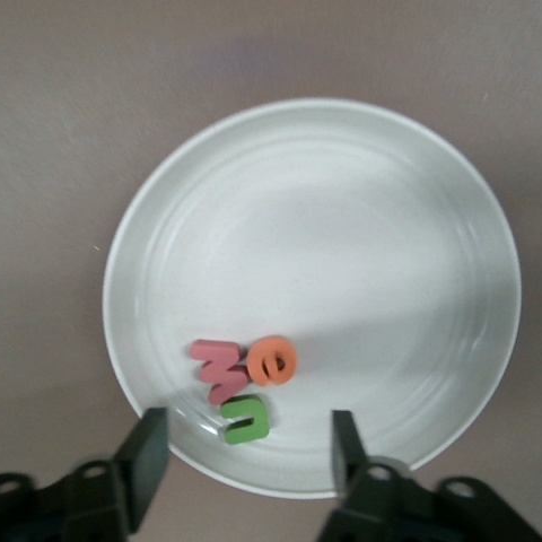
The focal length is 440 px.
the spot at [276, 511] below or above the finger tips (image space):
below
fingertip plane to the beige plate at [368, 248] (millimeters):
63
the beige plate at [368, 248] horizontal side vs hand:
right
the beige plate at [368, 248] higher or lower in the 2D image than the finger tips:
higher
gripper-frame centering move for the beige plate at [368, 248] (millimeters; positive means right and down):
[56, -65]
